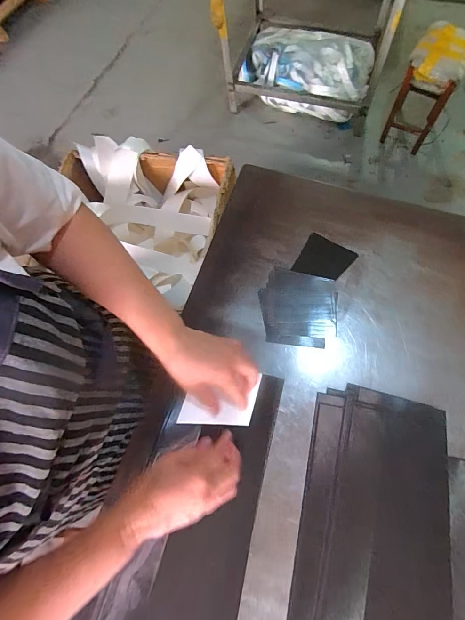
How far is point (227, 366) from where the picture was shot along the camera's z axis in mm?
430

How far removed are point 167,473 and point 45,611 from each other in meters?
0.128

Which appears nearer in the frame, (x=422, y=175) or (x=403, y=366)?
(x=403, y=366)

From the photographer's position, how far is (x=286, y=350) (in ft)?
1.697

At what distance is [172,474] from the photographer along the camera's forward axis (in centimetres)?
39.9

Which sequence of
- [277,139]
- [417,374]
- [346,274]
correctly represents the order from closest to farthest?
[417,374]
[346,274]
[277,139]

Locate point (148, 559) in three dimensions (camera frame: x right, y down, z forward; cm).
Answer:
(-9.4, 30.7, 46.7)

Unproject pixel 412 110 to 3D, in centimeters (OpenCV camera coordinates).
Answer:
(97.9, -108.4, 142.0)

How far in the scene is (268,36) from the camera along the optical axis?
1.462 metres

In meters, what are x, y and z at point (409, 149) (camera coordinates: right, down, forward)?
(0.942, -0.849, 1.415)

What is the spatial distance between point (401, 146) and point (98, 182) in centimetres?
145.7

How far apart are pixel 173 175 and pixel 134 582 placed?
81.9 cm

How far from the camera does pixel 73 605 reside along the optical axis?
1.126 feet

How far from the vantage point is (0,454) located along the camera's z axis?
11.55 inches

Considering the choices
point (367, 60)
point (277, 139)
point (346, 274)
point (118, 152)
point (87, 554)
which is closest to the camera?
point (87, 554)

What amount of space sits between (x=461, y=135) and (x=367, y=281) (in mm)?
1591

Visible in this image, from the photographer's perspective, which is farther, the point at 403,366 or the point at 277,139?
the point at 277,139

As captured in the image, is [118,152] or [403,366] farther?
[118,152]

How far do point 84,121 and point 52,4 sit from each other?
81.8cm

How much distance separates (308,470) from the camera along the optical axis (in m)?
0.480

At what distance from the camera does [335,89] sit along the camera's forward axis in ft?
4.363

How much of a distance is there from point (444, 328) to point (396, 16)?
1.271m

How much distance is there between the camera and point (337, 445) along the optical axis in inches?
18.98
